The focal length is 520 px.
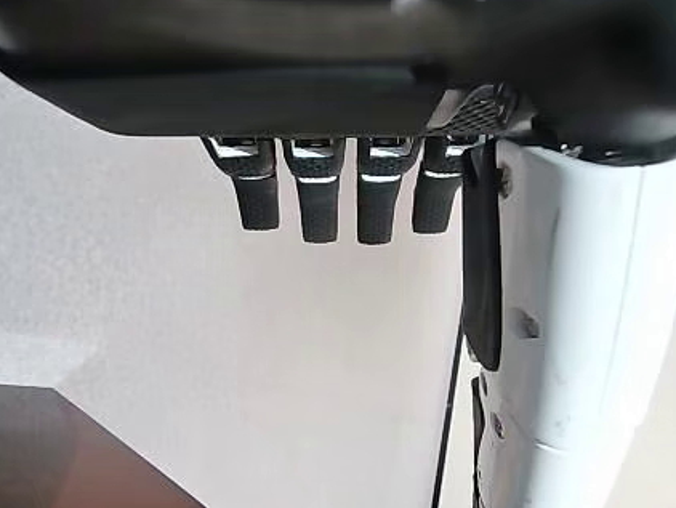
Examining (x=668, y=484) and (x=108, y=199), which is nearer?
(x=108, y=199)

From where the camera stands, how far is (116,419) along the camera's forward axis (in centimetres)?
80.1

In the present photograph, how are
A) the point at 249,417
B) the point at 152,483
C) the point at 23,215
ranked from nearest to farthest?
1. the point at 152,483
2. the point at 23,215
3. the point at 249,417

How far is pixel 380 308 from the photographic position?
1412 mm

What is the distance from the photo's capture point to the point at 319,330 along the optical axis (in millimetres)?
1196

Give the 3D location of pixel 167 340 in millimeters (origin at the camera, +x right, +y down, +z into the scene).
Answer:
(-289, 147, 870)

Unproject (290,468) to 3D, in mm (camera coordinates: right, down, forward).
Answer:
(-108, 485, 1139)

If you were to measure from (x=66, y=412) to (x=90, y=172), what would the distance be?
0.34 m

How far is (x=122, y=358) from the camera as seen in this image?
31.69 inches

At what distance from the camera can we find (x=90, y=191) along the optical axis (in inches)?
29.74

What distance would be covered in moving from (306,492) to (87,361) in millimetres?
658

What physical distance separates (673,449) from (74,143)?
4.942 ft

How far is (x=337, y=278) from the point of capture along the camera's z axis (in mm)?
1237

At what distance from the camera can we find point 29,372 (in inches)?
27.35

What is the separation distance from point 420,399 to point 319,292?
682mm

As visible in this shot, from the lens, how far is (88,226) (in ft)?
2.48

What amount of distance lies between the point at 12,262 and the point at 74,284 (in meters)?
0.09

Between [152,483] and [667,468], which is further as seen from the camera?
[667,468]

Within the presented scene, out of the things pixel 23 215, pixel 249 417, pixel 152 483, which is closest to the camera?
pixel 152 483

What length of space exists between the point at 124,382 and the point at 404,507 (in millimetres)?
1145

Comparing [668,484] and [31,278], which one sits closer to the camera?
[31,278]

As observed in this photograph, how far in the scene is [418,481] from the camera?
65.94 inches

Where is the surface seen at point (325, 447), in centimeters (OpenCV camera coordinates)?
(-3.1, 47.7, 124.1)
